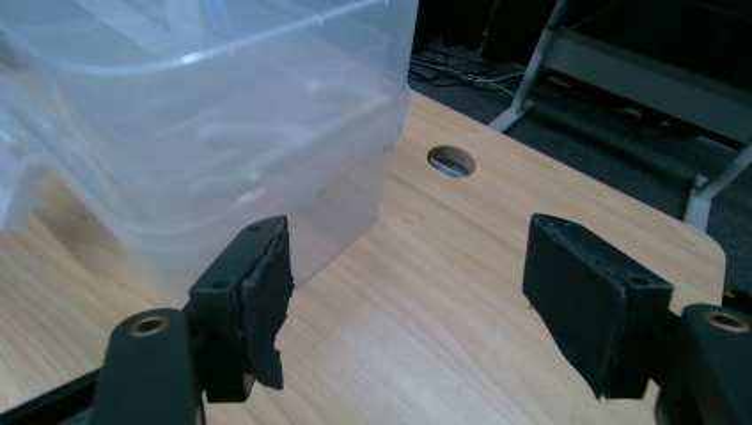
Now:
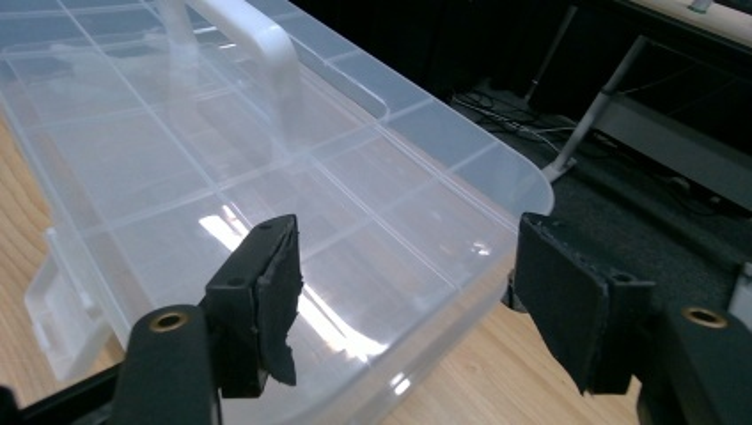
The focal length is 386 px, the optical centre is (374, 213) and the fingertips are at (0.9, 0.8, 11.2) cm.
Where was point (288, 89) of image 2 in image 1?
out of view
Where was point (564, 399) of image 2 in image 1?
[496, 235]
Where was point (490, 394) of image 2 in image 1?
[427, 237]
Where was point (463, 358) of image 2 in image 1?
[401, 214]
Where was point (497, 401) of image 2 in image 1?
[433, 242]
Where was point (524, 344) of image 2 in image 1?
[458, 200]
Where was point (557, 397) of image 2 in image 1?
[489, 234]
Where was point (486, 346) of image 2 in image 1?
[422, 203]
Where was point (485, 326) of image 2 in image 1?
[419, 189]
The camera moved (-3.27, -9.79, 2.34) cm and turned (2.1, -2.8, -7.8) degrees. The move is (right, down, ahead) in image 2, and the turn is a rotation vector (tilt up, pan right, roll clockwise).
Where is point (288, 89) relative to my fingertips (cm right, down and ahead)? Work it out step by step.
Same point in image 1: out of view, so can't triangulate
Estimated depth ≈ 19.2 cm
Right of the camera = (x - centre x) * depth / focal length = (288 - 374) * 19.2 / 386 = -4.3 cm
Down from the camera = (y - centre y) * depth / focal length = (89 - 213) * 19.2 / 386 = -6.2 cm
Offset = (right, down, depth) - fingertips = (-4.3, -6.2, 19.2) - (0.9, 0.8, 11.2) = (-5.2, -7.0, 8.0) cm
Between the fingers? no
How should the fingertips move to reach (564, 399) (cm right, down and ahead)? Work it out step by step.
Same point in image 1: (496, 235)
Lens distortion: small
Corrected for the turn = (496, 235) rotated by (-2.1, 2.8, 7.8) degrees = (512, 268)
Parallax in y = 268 - 399 = -131 px
Pixels from centre = 268 - 213 = 55 px
Depth = (focal length * move down - pixels from centre * move ahead) / parallax = (386 * (-9.79) - 55 * 2.34) / (-131) = (-3778.94 - 128.7) / (-131) = -3907.64 / (-131) = 29.8 cm
Right of the camera ≈ 14.8 cm
Down from the camera ≈ 14.5 cm
Offset = (right, down, depth) - fingertips = (14.8, 14.5, 29.8) - (0.9, 0.8, 11.2) = (13.9, 13.7, 18.6) cm
Between the fingers? no
